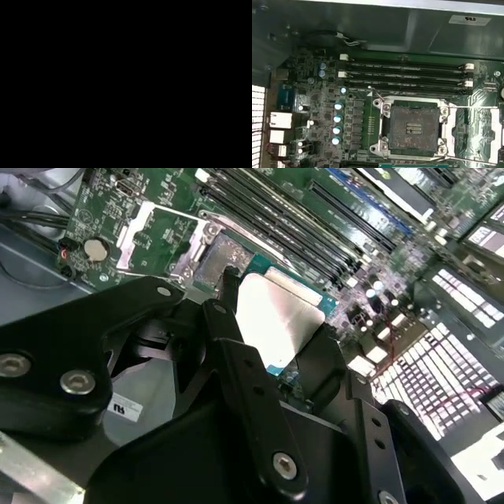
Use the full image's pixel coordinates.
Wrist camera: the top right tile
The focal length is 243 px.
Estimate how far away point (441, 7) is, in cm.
14.8
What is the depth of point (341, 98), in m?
0.293
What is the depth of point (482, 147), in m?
0.296
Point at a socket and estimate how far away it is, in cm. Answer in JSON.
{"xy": [414, 129], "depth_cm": 29.2}
